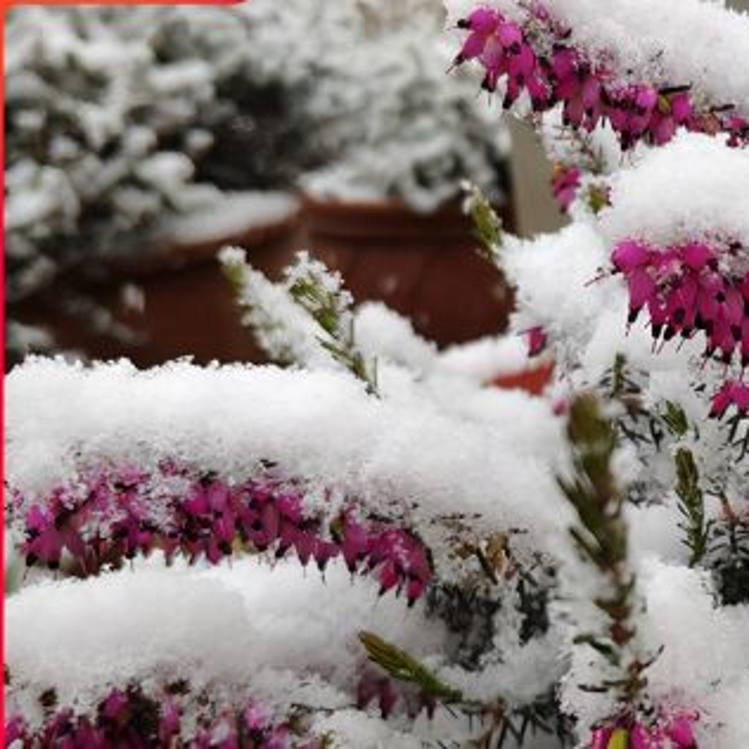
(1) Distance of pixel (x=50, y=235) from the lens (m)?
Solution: That's 1.650 metres.
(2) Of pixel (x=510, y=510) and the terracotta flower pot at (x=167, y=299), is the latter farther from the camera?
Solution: yes
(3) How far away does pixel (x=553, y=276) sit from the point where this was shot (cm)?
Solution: The camera is 76.8 centimetres from pixel (x=553, y=276).
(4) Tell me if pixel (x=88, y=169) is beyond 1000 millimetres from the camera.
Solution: yes
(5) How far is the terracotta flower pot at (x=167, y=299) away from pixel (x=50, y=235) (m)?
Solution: It comes to 0.114 metres.
